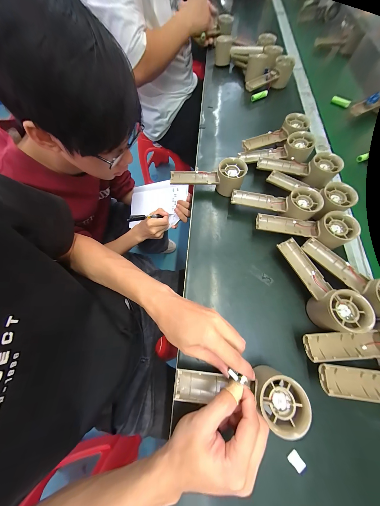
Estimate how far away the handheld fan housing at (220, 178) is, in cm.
35.6
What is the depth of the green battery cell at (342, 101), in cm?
48.4
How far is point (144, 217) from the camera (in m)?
0.464
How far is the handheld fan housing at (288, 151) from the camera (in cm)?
37.4
